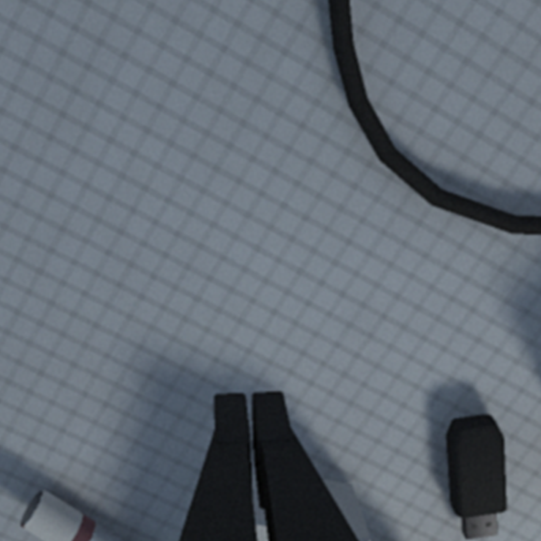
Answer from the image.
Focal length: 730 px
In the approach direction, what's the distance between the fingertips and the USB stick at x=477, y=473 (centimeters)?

Around 8.8 cm forward.

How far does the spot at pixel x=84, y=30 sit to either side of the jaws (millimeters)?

46 mm left, approximately.

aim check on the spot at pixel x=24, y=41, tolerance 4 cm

no

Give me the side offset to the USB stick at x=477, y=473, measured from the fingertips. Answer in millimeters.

About 89 mm right, I think.

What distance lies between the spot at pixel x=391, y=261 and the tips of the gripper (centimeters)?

11.2 cm.

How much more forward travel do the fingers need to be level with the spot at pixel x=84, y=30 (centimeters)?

Estimated 9.6 cm.

